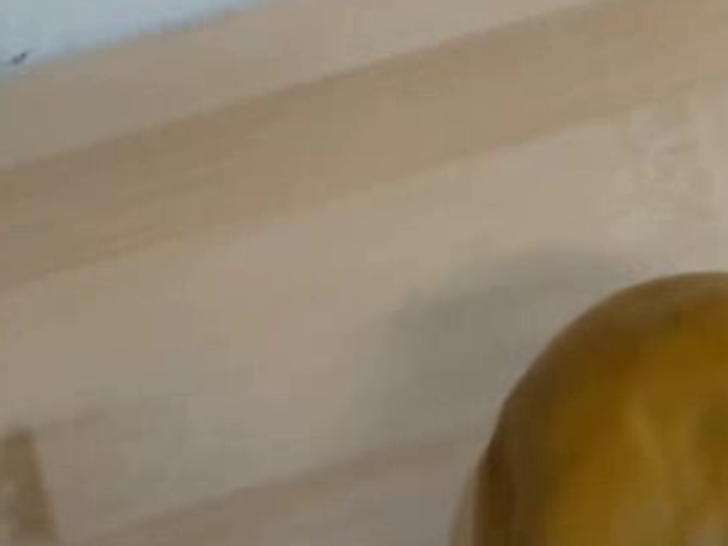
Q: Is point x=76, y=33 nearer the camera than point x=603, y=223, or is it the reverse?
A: point x=603, y=223
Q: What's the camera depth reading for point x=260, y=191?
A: 0.293 m
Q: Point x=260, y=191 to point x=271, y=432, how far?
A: 0.046 m
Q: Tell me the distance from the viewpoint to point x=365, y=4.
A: 0.308 m
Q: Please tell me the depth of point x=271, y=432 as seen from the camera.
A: 0.272 m
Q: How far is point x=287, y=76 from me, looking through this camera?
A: 0.303 m
